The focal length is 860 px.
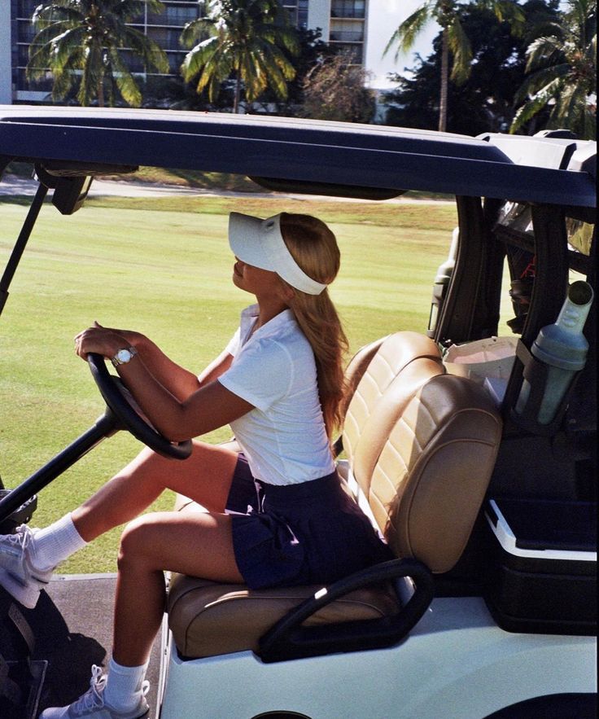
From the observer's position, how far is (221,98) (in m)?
41.7

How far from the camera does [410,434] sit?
82.0 inches

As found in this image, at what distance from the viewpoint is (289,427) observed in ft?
6.87

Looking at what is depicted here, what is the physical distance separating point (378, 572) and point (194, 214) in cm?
1673

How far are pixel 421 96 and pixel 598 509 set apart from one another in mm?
41059

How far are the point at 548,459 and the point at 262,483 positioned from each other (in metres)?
0.69

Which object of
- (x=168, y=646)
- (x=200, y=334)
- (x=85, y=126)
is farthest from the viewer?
(x=200, y=334)

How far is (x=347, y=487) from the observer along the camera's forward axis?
259 cm

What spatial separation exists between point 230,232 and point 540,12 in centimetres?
3829

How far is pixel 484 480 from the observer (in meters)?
1.89

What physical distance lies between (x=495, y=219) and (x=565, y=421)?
88cm

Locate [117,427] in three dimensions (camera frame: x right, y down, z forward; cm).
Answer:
(-43, 16, 203)

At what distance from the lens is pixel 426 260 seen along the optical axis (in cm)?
1428

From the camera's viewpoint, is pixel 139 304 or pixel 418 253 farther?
pixel 418 253

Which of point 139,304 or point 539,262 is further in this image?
point 139,304

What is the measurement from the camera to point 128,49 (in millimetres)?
38938

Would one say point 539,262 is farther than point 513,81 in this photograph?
No

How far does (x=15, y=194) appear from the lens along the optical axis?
19109 mm

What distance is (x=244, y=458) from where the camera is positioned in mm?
2475

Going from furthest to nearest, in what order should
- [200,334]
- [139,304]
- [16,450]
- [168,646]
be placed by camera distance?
[139,304] → [200,334] → [16,450] → [168,646]

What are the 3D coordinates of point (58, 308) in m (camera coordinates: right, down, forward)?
(-2.31, -0.49, 8.24)

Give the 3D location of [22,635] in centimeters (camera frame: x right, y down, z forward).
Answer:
(-72, 71, 223)

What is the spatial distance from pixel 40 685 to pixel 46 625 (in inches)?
13.2
